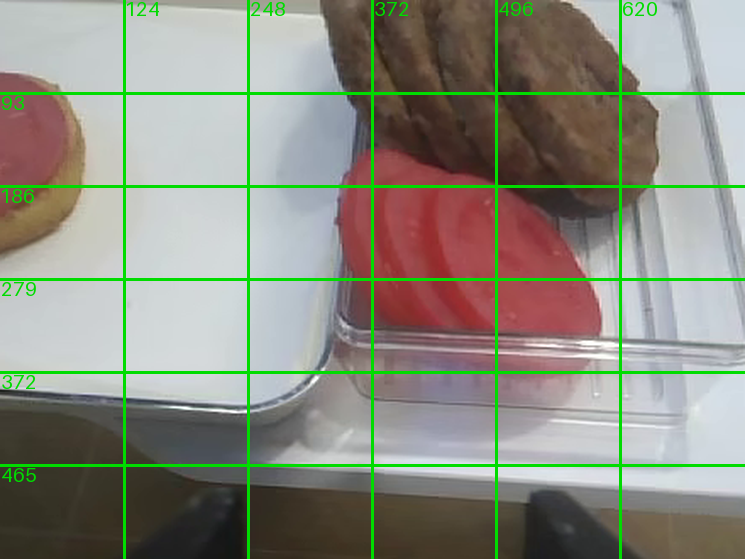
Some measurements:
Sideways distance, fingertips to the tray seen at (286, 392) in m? left: 0.032 m
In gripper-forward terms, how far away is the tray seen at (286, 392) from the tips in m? 0.147 m
